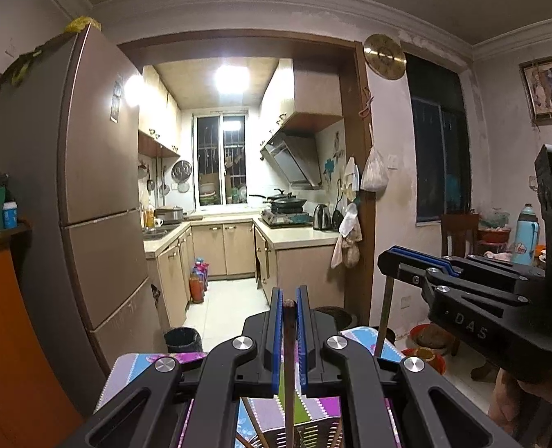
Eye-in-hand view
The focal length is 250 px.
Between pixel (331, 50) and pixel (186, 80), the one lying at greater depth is pixel (186, 80).
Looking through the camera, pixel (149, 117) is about 1.78m away.
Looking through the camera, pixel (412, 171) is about 1.46m away.
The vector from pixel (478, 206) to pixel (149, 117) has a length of 2.93m.
